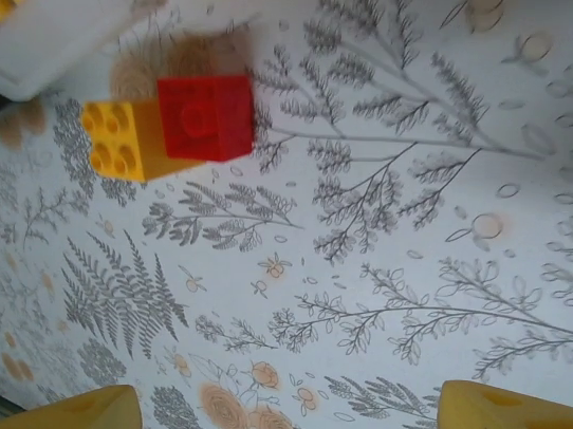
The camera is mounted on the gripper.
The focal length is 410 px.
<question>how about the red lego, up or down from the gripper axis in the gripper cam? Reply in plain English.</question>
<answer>Up from the camera's view.</answer>
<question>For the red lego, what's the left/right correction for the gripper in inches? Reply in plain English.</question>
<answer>That's 1.2 inches left.</answer>
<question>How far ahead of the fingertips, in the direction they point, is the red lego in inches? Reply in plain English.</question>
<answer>3.8 inches.</answer>
